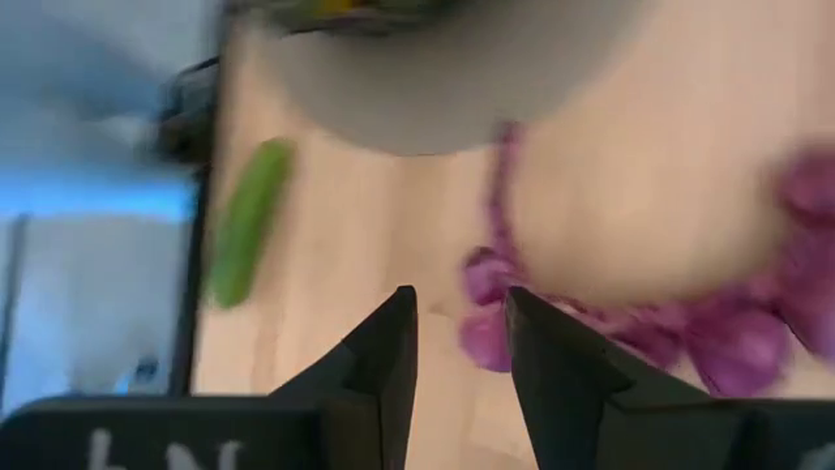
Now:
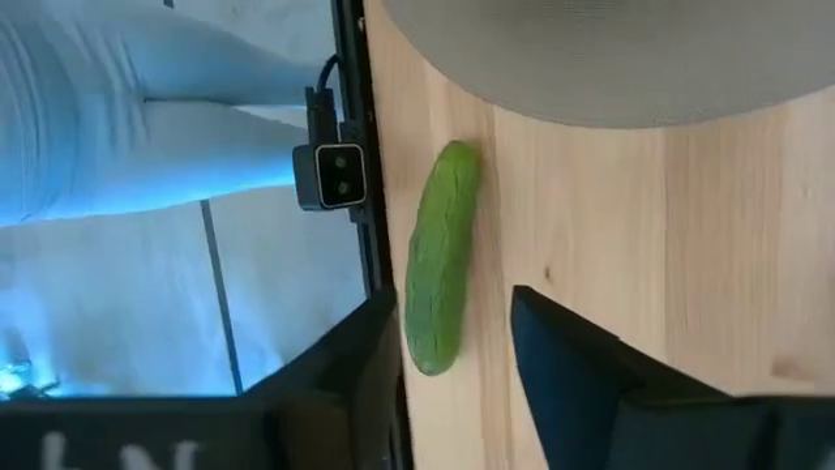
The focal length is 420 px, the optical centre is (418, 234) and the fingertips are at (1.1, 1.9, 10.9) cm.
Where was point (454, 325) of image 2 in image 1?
[248, 270]
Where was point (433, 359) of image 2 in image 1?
[229, 292]
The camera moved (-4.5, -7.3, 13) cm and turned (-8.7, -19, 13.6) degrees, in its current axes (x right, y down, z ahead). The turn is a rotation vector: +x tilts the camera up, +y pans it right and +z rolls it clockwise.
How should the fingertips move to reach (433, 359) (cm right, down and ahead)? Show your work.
Match in image 1: (229, 292)
Lens distortion: small
With the camera's turn undone = (229, 292) rotated by (8.7, 19, -13.6) degrees = (390, 249)
Parallax in y = 249 − 359 = -110 px
Pixels from centre = 249 − 234 = 15 px
Depth = (focal length × move down − pixels from centre × move ahead) / parallax = (420 × (-7.3) − 15 × 13) / (-110) = (-3066 − 195) / (-110) = -3261 / (-110) = 29.6 cm
Right of the camera = (x − centre x) × depth / focal length = (433 − 418) × 29.6 / 420 = 1.1 cm
Down from the camera = (y − centre y) × depth / focal length = (359 − 234) × 29.6 / 420 = 8.8 cm
Offset = (right, down, depth) − fingertips = (1.1, 8.8, 29.6) − (1.1, 1.9, 10.9) = (0.0, 6.9, 18.7) cm
Between the fingers? no
